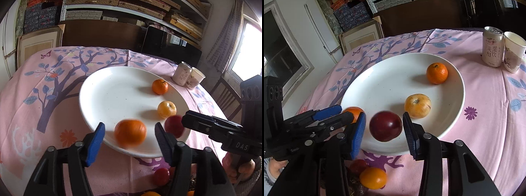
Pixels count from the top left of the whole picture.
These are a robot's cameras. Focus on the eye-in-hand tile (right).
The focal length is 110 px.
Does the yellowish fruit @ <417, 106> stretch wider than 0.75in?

Yes.

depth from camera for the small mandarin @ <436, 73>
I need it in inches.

Roughly 7.6in.

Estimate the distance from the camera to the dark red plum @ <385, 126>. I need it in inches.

Roughly 4.2in.

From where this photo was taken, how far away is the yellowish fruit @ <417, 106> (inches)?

Roughly 6.3in.

